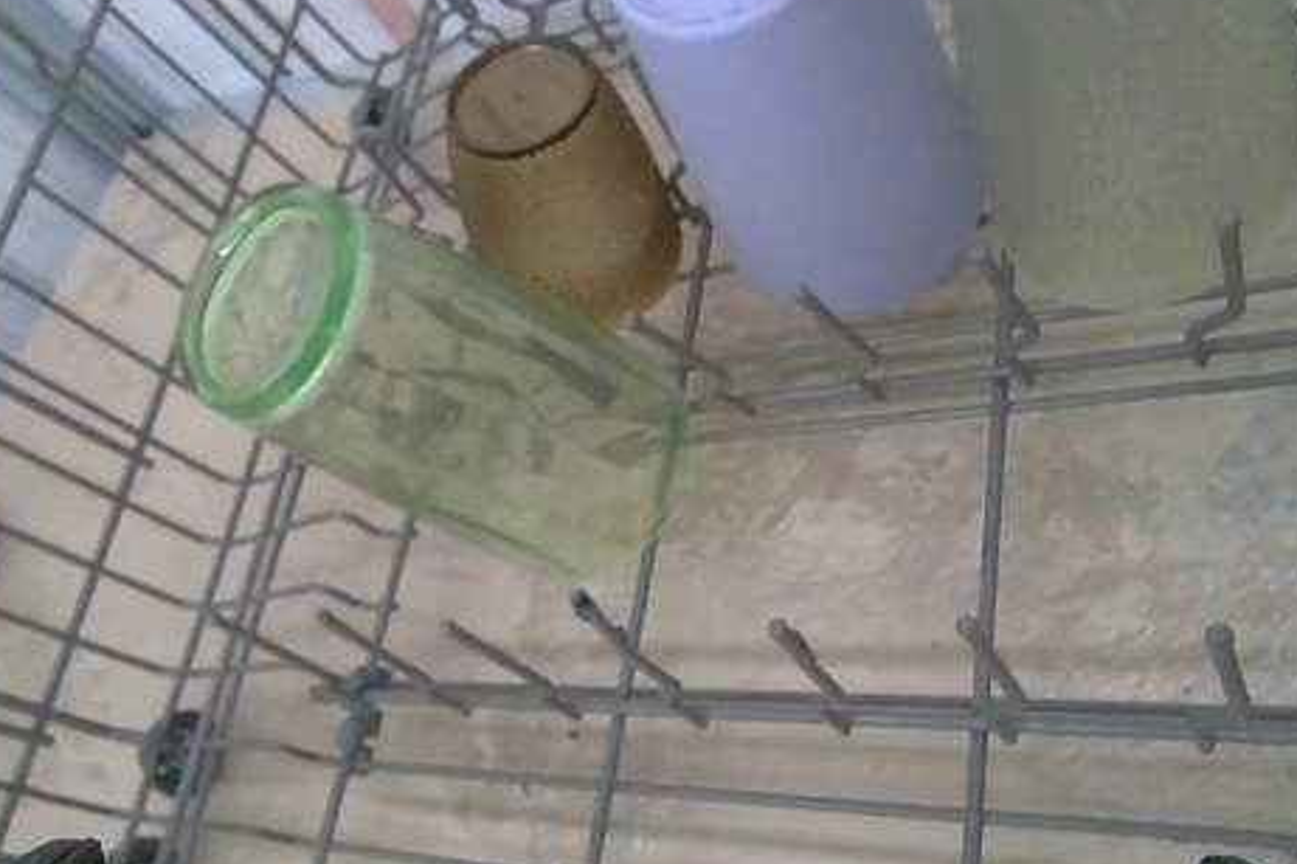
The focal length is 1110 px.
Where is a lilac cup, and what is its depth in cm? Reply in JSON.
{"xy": [794, 77], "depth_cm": 25.2}
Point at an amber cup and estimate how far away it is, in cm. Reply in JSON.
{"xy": [561, 175], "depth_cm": 33.3}
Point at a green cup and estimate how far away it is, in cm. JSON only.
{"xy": [443, 384], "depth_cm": 27.9}
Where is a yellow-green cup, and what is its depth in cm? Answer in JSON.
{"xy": [1118, 63], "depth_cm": 22.9}
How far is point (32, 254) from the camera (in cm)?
77.4
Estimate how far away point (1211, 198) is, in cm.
26.4
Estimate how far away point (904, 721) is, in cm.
29.3
